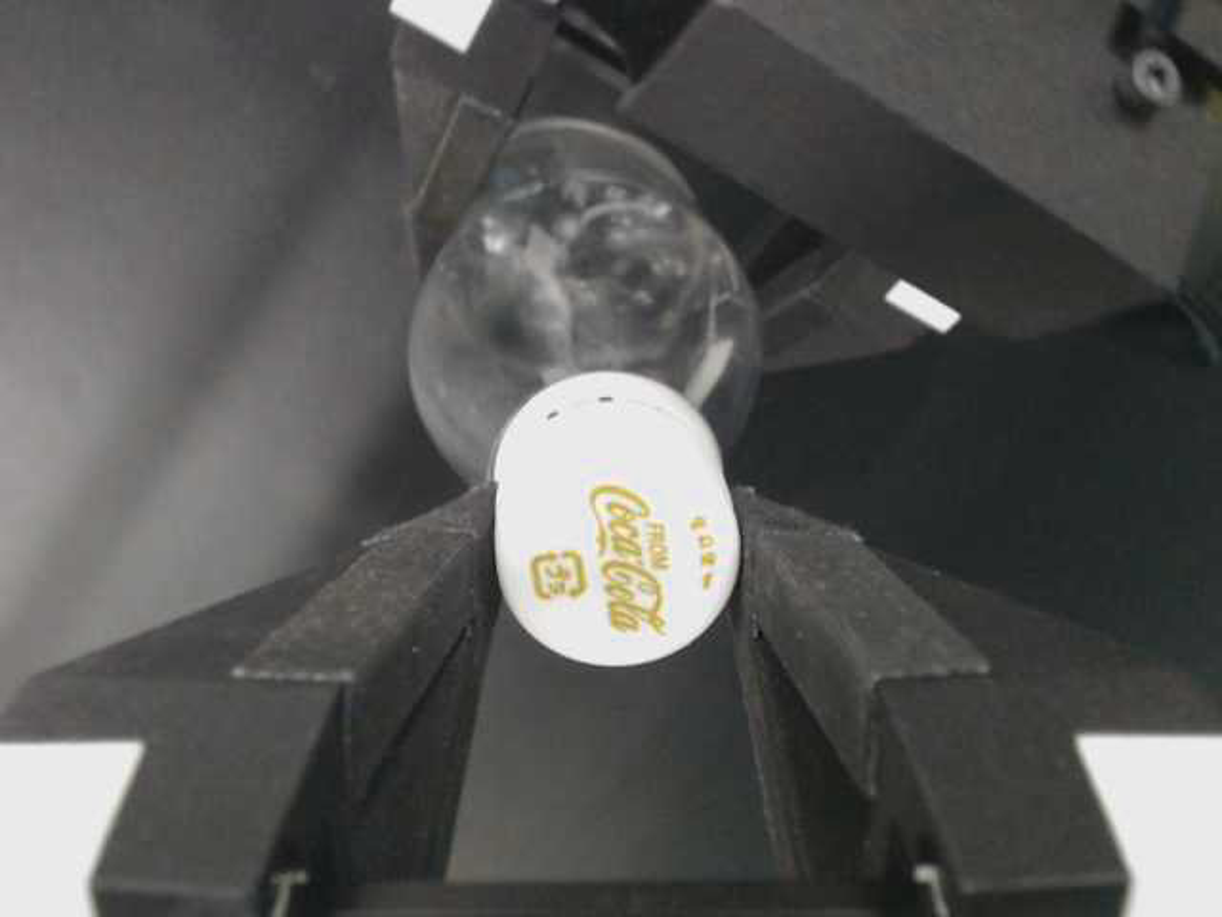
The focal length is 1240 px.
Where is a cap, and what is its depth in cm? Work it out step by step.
Pixel: (611, 545)
Endpoints: (617, 373), (617, 665)
Size in the image = 665 - 373 = 292 px
Physical size ~ 3.6 cm
Depth = focal length * physical size / size in the image = 1240 * 3.6 / 292 = 15.3 cm
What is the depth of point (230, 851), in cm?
7.8
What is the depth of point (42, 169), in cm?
31.2
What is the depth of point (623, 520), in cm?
14.1
